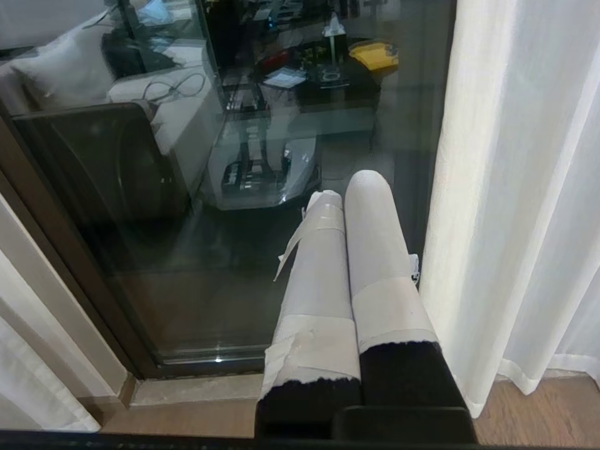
Does the surface at (405, 202) appear deeper in the image than the surface at (560, 29)?
A) No
B) Yes
Answer: B) Yes
I'm trying to figure out if the surface at (315, 26) or the surface at (137, 292) is closer to the camera. Which?
A) the surface at (137, 292)
B) the surface at (315, 26)
Answer: B) the surface at (315, 26)
quick check: the surface at (201, 321) or the surface at (474, 235) closer to cam?
A) the surface at (474, 235)
B) the surface at (201, 321)
Answer: A) the surface at (474, 235)
